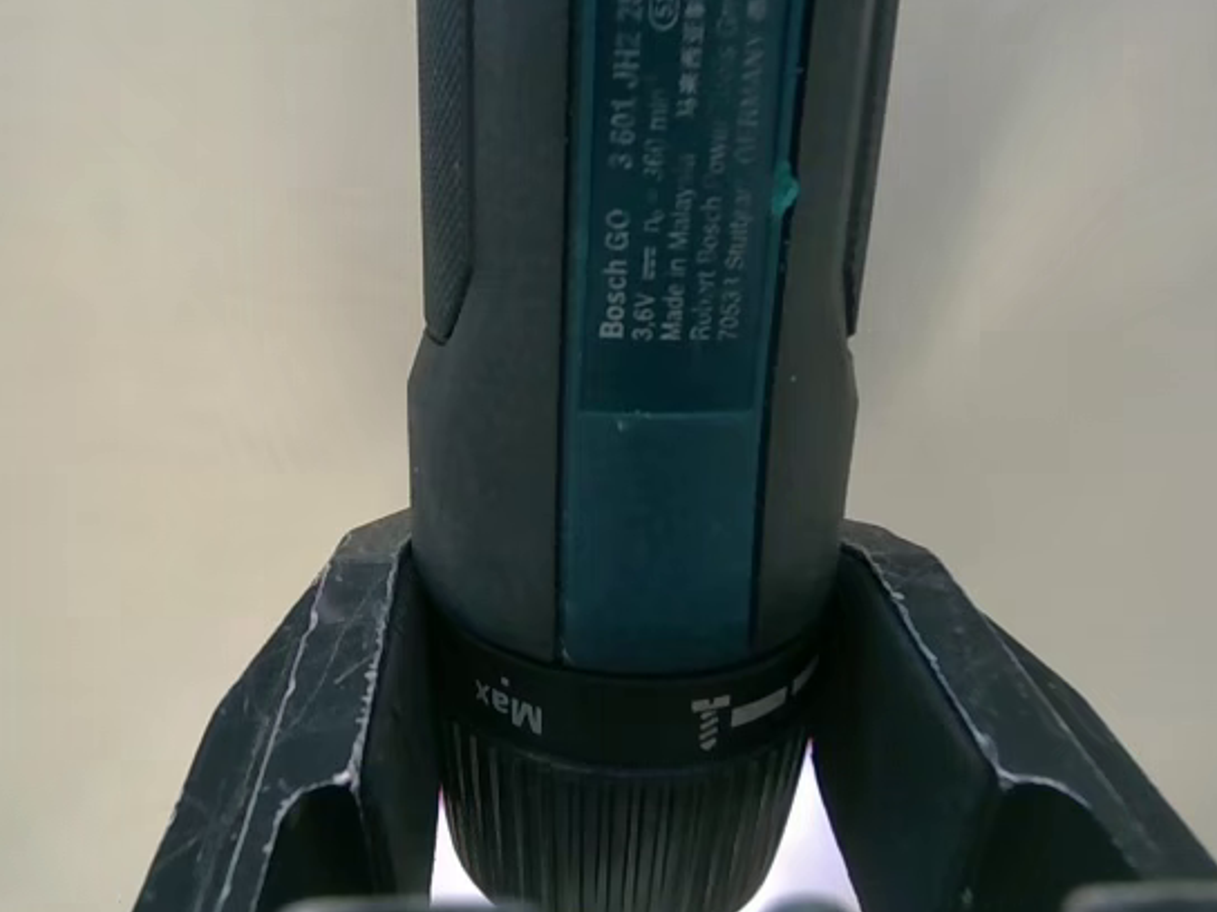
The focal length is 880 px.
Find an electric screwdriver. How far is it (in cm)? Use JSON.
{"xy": [656, 74], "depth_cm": 5.7}
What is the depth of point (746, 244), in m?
0.060
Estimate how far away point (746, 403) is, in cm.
6.3
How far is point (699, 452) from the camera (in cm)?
6.3
